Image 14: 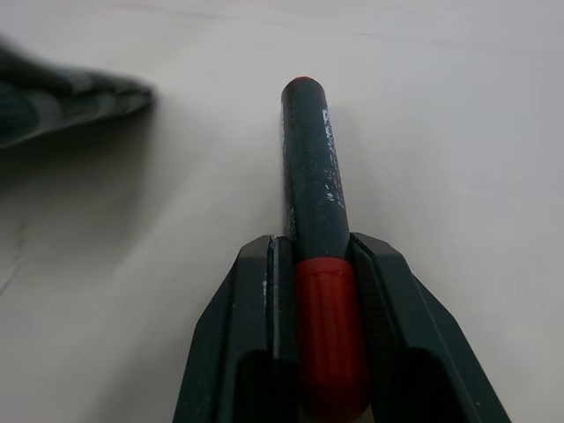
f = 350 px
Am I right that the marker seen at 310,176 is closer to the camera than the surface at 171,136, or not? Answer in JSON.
{"answer": true}
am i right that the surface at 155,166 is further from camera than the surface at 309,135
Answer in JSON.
{"answer": true}
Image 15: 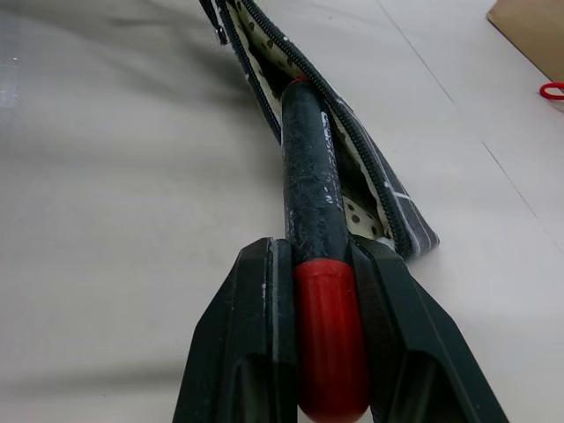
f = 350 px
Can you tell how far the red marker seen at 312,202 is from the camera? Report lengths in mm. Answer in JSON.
{"answer_mm": 103}
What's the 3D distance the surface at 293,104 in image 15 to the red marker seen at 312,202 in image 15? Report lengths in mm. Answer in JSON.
{"answer_mm": 56}
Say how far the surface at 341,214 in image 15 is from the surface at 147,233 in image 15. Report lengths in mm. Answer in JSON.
{"answer_mm": 111}
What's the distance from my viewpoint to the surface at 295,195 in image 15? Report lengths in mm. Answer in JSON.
{"answer_mm": 110}
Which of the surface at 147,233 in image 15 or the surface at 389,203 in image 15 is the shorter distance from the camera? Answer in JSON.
{"answer": "surface at 389,203 in image 15"}
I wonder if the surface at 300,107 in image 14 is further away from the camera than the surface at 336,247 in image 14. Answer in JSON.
{"answer": true}
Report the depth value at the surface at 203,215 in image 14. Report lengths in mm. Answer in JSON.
{"answer_mm": 115}
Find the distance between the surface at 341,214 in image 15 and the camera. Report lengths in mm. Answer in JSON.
{"answer_mm": 102}
